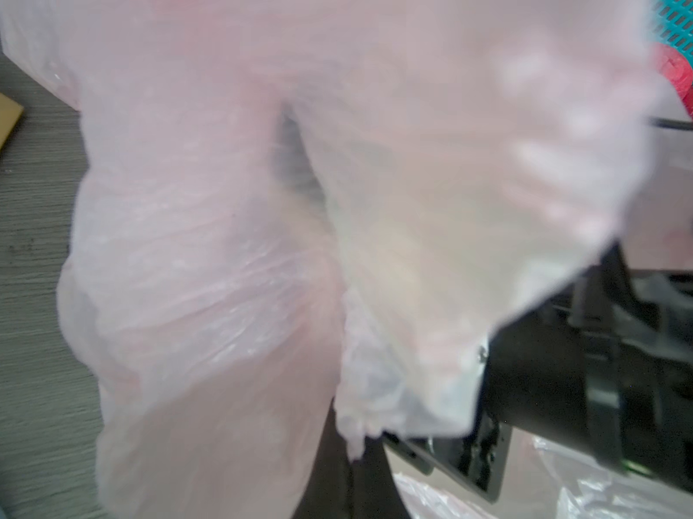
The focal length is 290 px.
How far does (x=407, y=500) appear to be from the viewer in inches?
6.84

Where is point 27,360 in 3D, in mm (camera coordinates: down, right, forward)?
(63, -215, 195)

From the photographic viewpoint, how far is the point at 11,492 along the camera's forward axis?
0.597 ft

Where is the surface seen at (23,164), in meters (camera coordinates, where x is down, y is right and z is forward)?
(-0.068, -0.245, 0.215)

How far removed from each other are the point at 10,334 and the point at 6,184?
104mm

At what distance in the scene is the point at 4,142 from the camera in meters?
0.215

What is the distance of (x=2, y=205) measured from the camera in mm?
208

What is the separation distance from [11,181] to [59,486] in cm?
20.3

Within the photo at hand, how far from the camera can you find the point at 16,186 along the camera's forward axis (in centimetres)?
21.1

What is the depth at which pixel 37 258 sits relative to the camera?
20.6cm

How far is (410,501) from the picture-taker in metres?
0.174

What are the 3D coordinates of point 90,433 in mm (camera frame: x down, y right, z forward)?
(108, -170, 194)

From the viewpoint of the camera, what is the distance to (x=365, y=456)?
0.228 feet

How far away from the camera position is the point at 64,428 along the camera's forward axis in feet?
0.631
